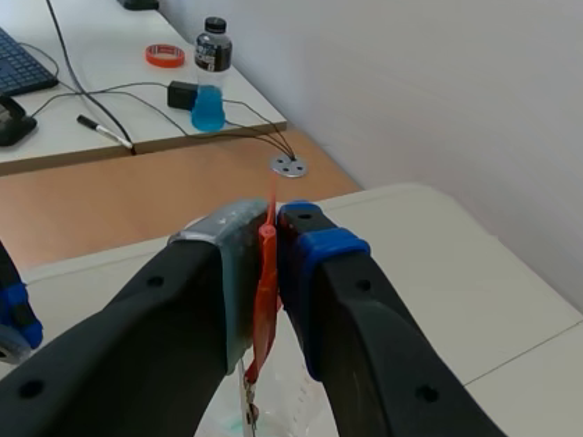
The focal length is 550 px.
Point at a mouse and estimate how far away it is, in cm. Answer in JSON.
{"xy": [11, 132], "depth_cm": 96.5}
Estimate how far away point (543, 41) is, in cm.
70.9
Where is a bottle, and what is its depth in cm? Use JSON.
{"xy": [213, 59], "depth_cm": 103.9}
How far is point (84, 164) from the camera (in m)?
0.980
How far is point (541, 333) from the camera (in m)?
0.558
